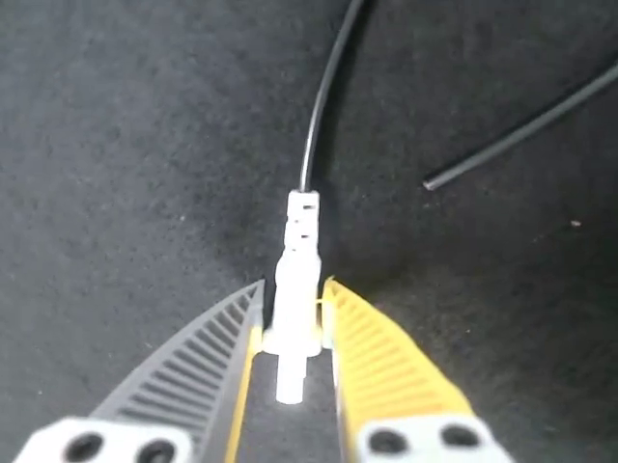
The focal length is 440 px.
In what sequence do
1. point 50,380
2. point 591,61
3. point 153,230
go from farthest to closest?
1. point 50,380
2. point 153,230
3. point 591,61

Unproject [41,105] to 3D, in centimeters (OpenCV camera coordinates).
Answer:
(-6.1, -2.9, 10.5)

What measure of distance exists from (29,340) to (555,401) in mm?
150

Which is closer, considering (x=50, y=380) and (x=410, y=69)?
(x=410, y=69)

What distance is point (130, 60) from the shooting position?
9.9cm

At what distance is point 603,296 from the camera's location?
0.106 meters

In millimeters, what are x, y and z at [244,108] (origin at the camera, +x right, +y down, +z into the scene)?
(-12, -27, 100)

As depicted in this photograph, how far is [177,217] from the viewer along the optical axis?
11.1 centimetres

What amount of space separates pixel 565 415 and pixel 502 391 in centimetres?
1.9

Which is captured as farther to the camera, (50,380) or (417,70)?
(50,380)

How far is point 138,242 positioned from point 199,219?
18 millimetres

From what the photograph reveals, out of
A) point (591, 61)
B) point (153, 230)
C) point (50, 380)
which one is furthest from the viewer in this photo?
point (50, 380)

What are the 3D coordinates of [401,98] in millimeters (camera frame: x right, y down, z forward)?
(22, -27, 95)

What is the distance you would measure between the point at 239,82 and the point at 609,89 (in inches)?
3.05

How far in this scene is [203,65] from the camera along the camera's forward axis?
0.097m

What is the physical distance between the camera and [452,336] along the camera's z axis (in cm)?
11.4

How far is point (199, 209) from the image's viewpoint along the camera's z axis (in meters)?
0.110

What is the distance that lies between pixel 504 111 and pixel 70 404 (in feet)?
0.483

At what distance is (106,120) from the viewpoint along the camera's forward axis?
0.104 meters

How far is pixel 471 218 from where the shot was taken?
0.336 ft

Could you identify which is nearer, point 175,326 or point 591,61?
point 591,61

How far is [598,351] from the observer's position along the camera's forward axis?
4.36 inches

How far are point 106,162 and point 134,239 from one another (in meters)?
0.021
